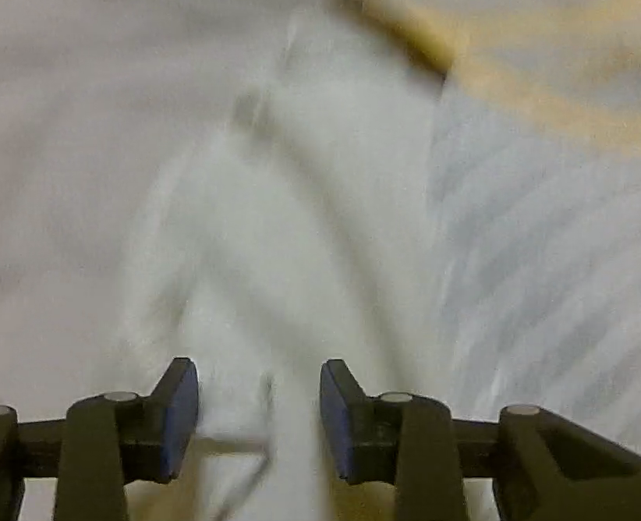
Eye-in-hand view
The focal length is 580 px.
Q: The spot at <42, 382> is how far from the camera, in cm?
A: 13.9 centimetres
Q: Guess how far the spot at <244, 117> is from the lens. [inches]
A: 6.9 inches
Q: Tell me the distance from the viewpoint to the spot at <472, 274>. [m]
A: 0.160 metres
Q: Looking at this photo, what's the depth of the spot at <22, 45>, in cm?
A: 18.4 centimetres
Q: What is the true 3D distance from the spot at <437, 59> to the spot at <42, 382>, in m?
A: 0.161 metres
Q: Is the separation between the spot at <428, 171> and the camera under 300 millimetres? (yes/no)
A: yes
